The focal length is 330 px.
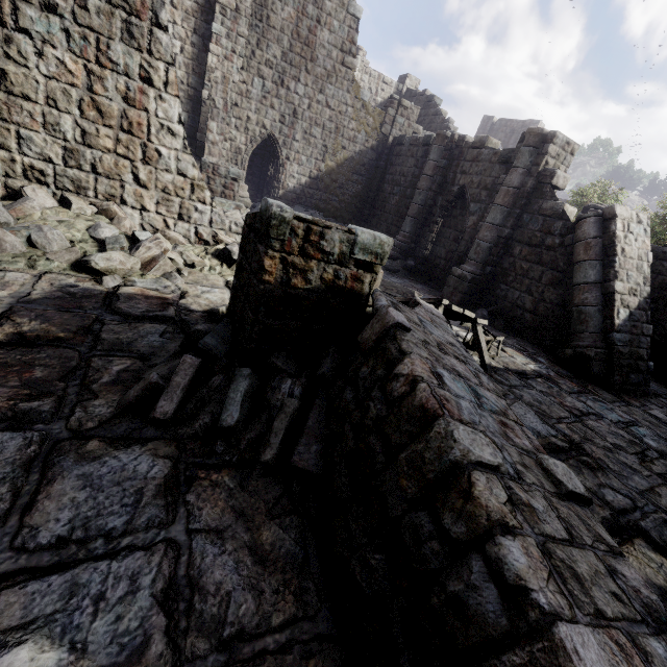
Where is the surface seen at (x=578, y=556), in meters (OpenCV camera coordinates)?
(1.27, 1.15, 1.72)

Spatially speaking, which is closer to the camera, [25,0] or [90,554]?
[90,554]

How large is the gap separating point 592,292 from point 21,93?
43.0 feet

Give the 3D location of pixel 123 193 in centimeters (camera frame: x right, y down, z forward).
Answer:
(-450, -300, 714)

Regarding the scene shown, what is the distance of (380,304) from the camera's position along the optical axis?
3.21 meters

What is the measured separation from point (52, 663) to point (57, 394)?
2.14m

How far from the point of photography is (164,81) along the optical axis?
6.55 m

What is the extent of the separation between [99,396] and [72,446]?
2.13ft

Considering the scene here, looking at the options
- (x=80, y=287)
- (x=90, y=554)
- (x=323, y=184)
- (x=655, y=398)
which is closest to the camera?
(x=90, y=554)

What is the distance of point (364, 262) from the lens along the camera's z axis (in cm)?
358

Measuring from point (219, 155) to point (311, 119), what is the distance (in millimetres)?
5075

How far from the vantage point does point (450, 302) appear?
1259 centimetres

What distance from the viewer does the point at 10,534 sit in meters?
2.00

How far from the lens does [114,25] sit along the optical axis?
5973mm

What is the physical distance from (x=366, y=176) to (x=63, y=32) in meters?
15.2

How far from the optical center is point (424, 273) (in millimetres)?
15508

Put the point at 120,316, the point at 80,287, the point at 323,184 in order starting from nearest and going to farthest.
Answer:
1. the point at 120,316
2. the point at 80,287
3. the point at 323,184

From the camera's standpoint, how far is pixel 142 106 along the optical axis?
6613 millimetres

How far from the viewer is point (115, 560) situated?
2.04 meters

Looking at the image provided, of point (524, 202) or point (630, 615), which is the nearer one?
point (630, 615)

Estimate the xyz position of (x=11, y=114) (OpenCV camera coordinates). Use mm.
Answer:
(-5807, -3962, 6023)

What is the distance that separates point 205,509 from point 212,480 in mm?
256

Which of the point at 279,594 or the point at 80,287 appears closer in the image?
the point at 279,594
